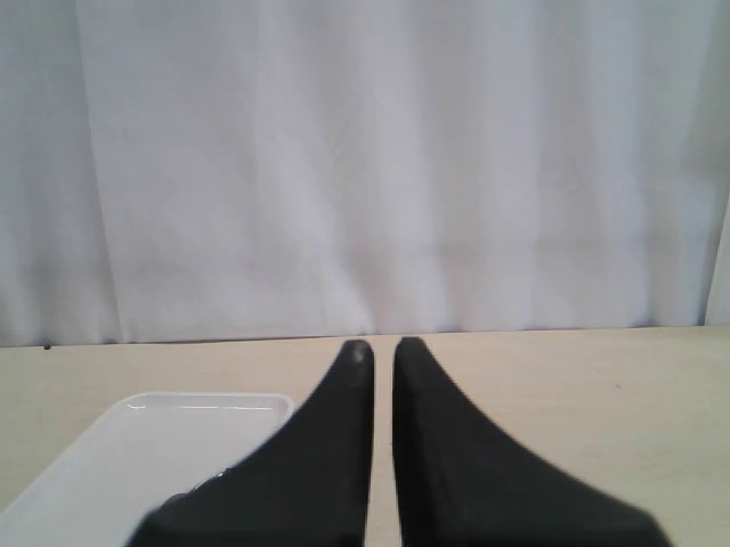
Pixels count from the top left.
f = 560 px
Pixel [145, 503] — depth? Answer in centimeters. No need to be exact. Maybe 47 centimeters.
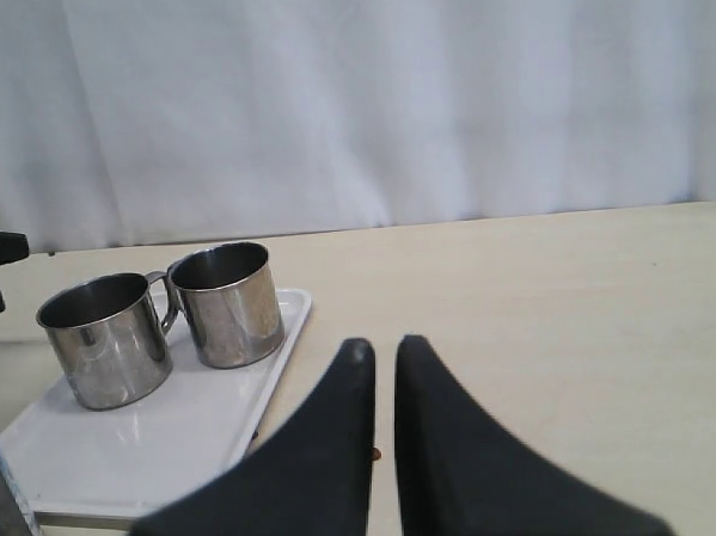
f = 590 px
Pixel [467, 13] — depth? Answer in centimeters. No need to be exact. Maybe 62 centimeters.
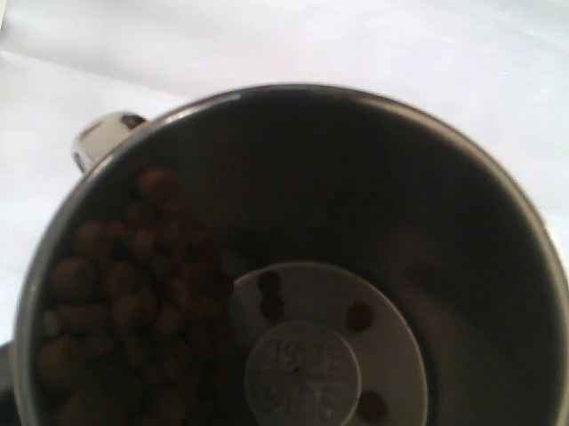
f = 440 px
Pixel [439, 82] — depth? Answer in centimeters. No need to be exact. Maybe 60 centimeters.
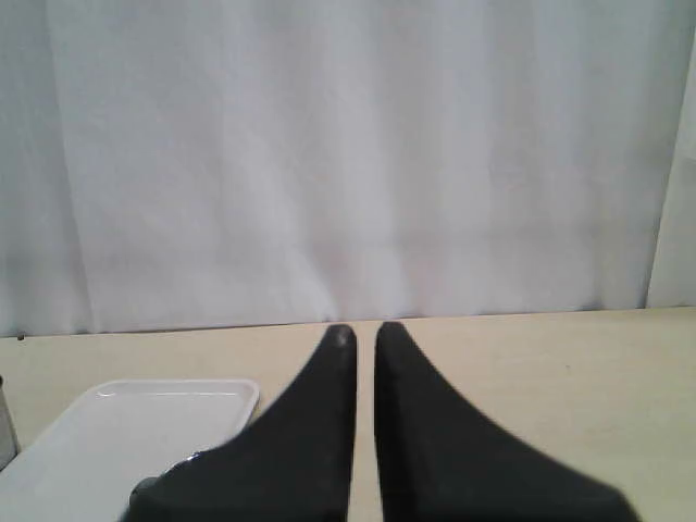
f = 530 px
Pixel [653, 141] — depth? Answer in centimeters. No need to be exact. Maybe 64 centimeters.
